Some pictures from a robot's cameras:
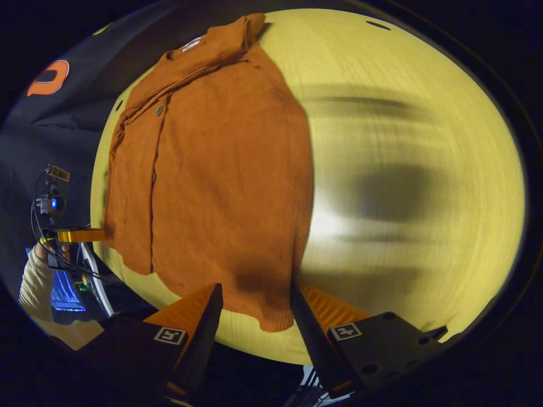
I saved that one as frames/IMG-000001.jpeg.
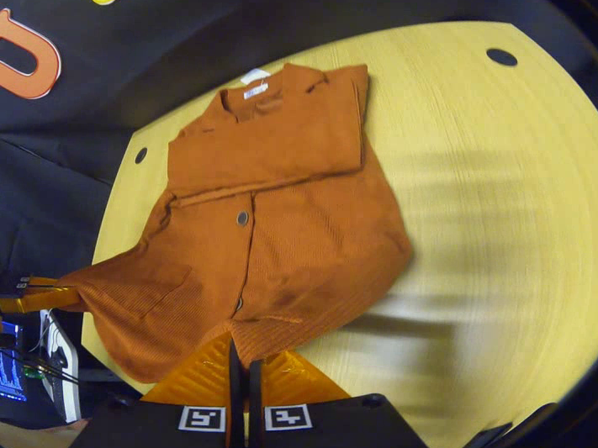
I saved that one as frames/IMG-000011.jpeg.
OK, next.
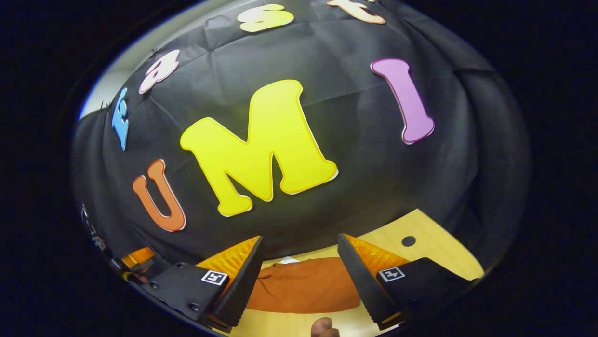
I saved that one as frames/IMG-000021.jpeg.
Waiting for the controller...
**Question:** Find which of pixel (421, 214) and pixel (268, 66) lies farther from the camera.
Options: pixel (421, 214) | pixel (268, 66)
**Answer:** pixel (421, 214)

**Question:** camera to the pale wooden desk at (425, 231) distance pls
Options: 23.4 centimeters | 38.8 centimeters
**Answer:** 38.8 centimeters

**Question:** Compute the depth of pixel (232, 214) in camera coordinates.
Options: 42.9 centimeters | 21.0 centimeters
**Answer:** 42.9 centimeters

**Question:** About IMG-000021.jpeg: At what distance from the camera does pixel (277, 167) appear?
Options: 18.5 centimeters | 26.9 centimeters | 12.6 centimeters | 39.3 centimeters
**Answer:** 39.3 centimeters

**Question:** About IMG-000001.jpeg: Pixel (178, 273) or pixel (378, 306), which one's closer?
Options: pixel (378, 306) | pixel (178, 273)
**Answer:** pixel (378, 306)

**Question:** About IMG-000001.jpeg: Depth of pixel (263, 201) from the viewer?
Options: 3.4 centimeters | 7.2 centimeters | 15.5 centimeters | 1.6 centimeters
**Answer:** 15.5 centimeters

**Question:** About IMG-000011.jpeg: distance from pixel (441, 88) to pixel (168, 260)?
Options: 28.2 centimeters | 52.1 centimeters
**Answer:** 52.1 centimeters

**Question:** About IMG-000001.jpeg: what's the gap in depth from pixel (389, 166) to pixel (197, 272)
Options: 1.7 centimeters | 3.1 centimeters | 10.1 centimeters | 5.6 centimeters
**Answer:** 5.6 centimeters

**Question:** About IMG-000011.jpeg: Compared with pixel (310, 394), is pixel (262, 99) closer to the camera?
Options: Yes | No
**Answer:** No

